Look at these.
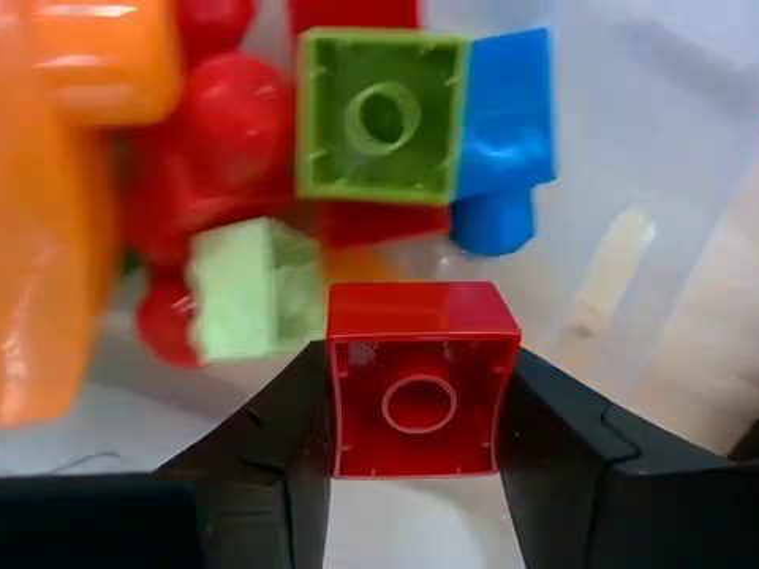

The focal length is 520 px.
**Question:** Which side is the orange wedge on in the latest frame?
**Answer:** left

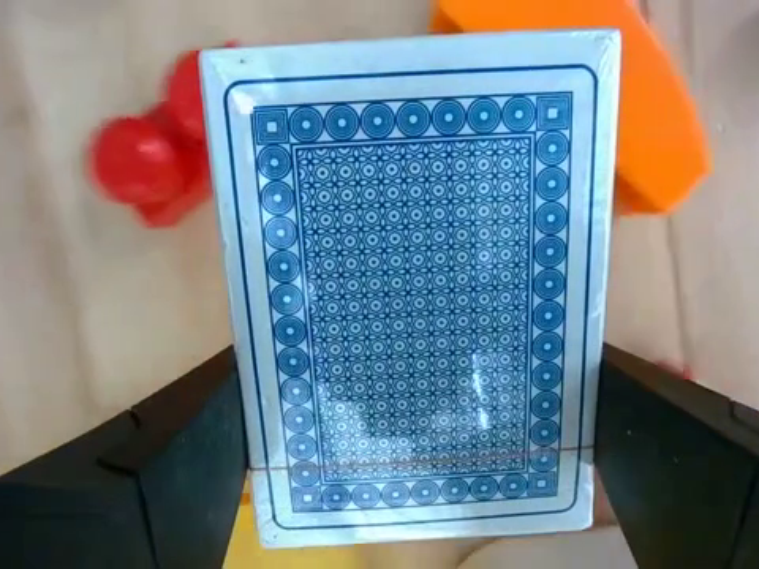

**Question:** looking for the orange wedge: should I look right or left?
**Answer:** right

